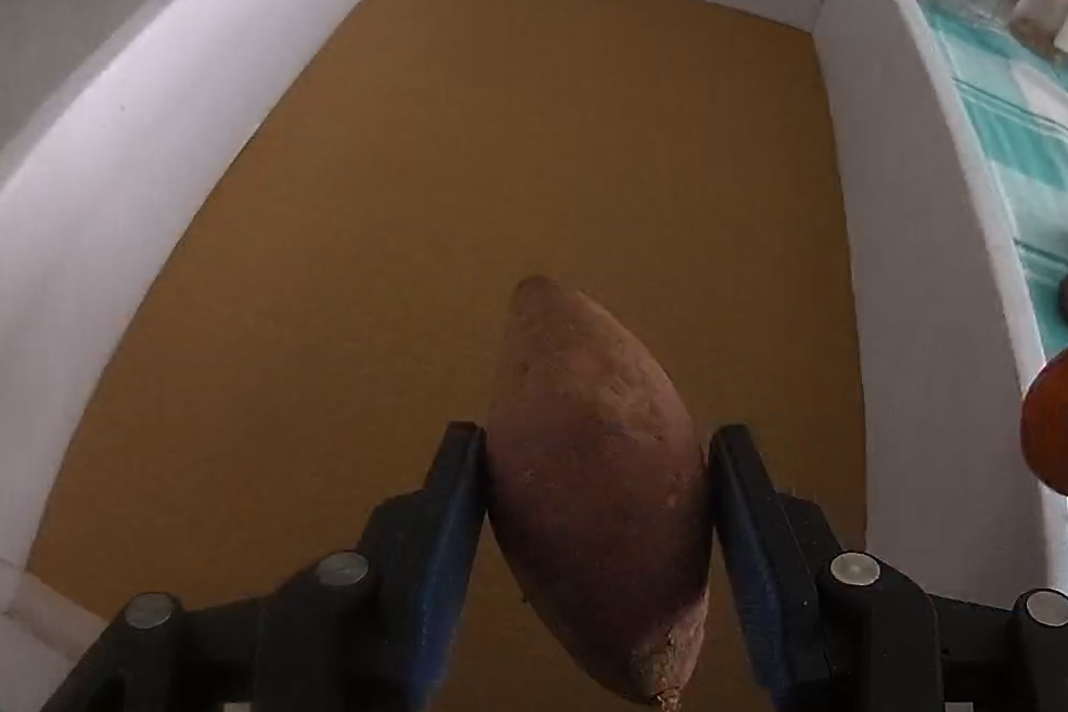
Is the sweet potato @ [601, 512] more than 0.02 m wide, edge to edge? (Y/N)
Y.
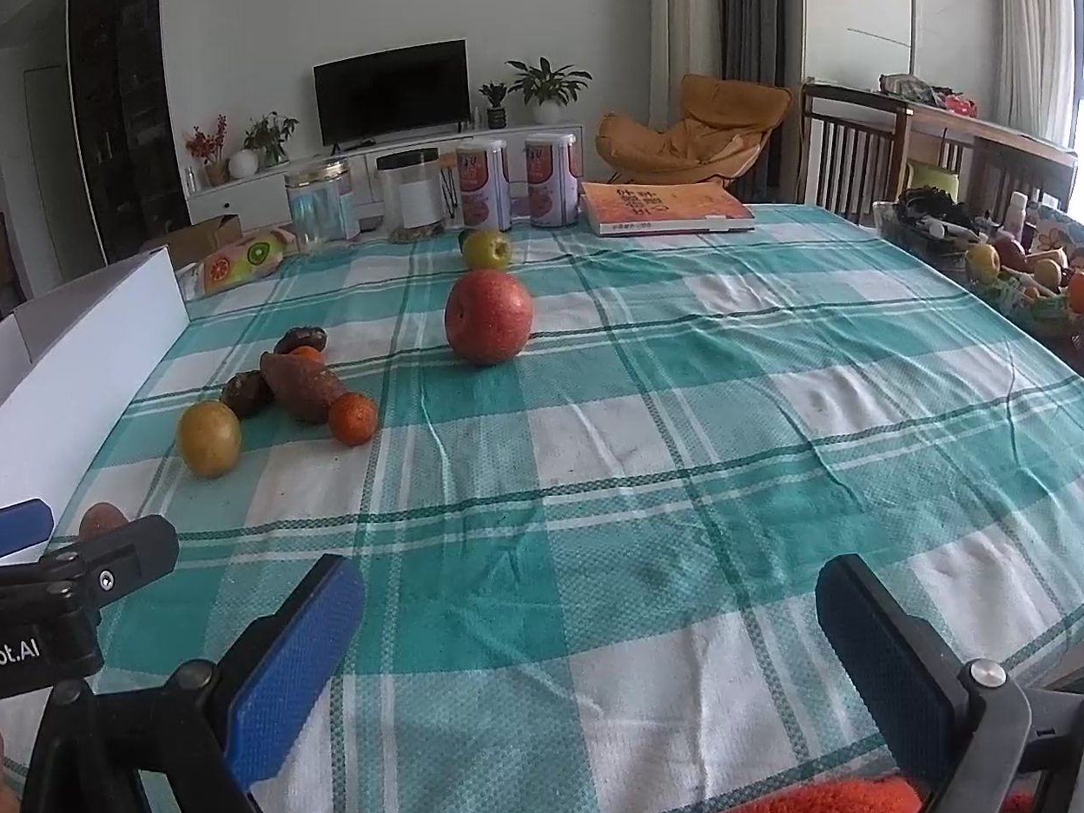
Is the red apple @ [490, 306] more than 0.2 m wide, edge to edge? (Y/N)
N.
